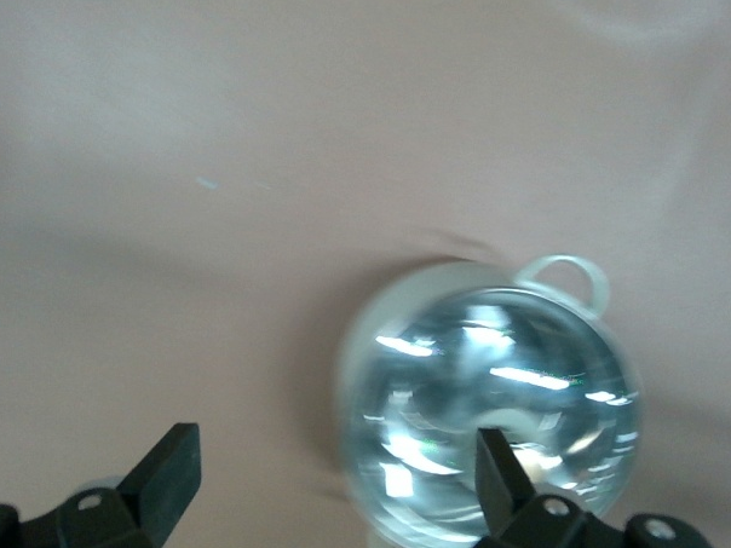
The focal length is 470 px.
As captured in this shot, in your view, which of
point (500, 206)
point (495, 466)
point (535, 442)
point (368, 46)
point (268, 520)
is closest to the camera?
point (495, 466)

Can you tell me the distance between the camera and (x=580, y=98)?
1.535 feet

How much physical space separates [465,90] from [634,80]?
173mm

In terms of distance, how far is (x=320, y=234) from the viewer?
0.480m

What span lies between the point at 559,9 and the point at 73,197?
514 millimetres

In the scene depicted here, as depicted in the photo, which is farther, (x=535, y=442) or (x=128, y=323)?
(x=128, y=323)

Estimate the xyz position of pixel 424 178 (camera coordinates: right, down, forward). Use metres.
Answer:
(0.059, -0.097, 0.475)

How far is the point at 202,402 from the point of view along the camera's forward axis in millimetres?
503

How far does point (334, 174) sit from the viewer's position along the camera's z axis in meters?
0.472

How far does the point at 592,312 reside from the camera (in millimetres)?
502

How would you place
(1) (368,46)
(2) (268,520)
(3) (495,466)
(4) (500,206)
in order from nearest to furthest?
(3) (495,466) → (1) (368,46) → (4) (500,206) → (2) (268,520)

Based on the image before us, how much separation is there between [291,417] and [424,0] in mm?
446

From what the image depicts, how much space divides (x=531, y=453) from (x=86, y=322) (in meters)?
0.460

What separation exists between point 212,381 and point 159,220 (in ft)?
0.580

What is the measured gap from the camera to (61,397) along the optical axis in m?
0.496

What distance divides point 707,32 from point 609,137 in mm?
137

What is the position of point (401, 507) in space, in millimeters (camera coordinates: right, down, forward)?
(30, 200, 399)

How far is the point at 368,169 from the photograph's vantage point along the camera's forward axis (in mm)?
472

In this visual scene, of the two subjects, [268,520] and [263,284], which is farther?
[268,520]

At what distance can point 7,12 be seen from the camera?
437 mm

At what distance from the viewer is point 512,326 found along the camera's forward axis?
408 mm

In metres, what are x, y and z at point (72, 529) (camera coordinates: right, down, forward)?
(-0.060, 0.052, 0.095)

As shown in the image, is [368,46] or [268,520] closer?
[368,46]
